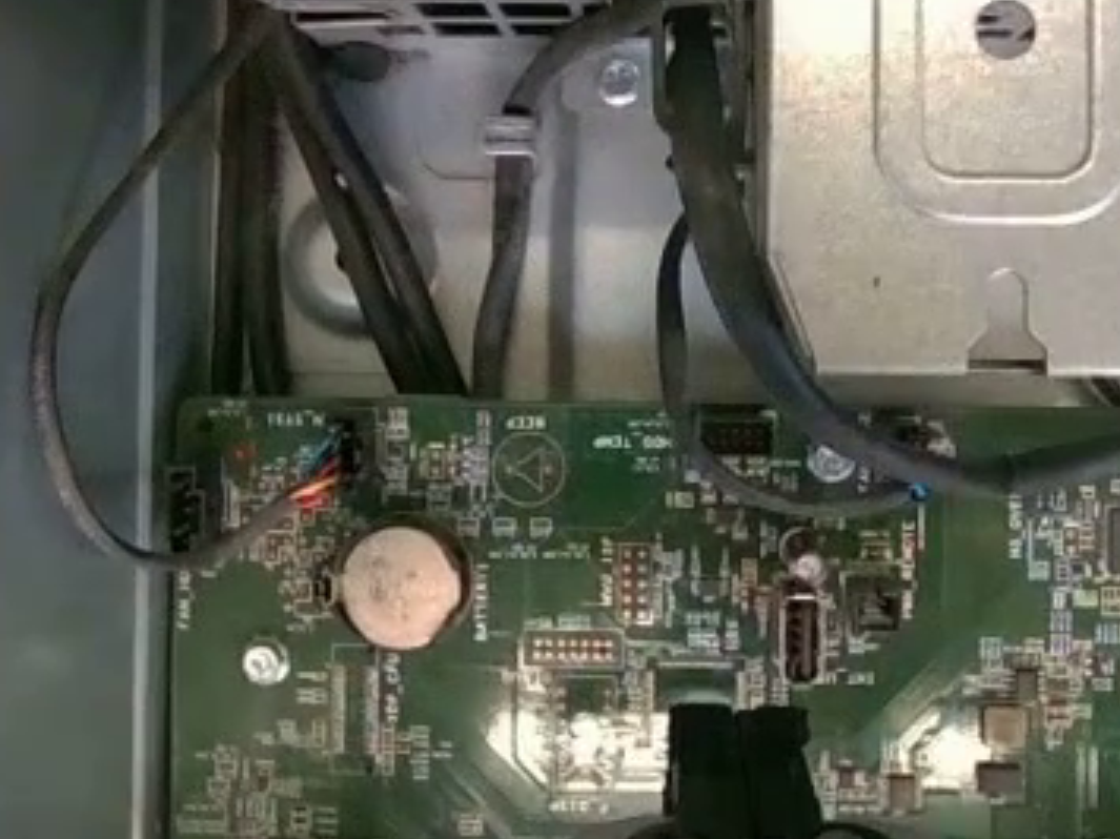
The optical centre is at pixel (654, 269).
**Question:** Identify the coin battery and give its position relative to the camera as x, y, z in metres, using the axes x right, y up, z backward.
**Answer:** [-0.040, -0.052, -0.203]

